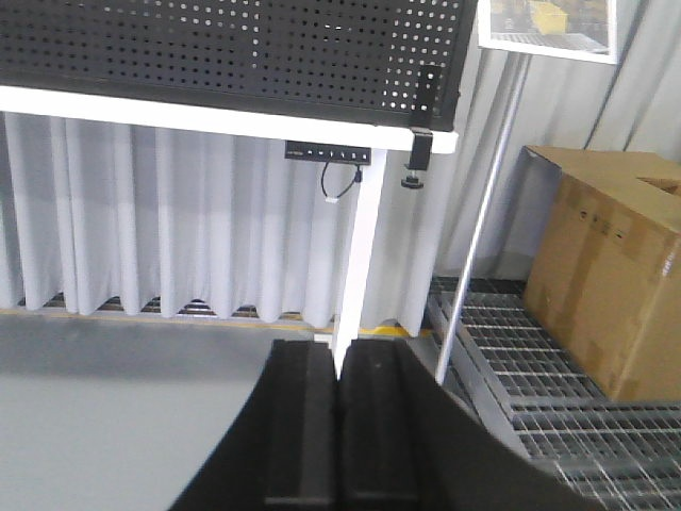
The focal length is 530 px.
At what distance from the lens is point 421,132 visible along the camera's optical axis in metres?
0.805

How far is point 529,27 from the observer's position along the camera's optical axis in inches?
38.02

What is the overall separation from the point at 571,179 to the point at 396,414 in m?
1.534

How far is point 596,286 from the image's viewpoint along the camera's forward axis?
53.49 inches

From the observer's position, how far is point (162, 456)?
124.1 centimetres

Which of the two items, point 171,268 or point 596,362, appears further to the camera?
point 171,268

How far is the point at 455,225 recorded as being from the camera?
1833 mm

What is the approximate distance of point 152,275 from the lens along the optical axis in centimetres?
167.3

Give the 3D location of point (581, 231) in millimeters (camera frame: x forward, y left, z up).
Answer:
(1423, -644, 19)

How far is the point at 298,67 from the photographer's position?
0.763 meters

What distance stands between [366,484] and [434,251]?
1.603 m

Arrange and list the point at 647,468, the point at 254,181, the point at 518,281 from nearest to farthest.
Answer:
the point at 647,468
the point at 254,181
the point at 518,281

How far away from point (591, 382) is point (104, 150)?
143.9 centimetres

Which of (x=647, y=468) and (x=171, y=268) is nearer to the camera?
(x=647, y=468)

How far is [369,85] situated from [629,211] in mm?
812

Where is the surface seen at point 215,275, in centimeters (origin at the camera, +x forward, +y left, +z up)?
(164.3, 39.0, -11.4)

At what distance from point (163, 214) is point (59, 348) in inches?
19.13

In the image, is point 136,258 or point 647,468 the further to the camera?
point 136,258

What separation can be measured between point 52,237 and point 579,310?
59.51 inches

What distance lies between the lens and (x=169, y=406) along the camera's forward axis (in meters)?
1.385

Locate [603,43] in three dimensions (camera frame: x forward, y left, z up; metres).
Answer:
(1.010, -0.499, 0.371)

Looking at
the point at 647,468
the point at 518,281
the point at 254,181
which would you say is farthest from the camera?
the point at 518,281

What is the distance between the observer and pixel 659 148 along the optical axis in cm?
180.2
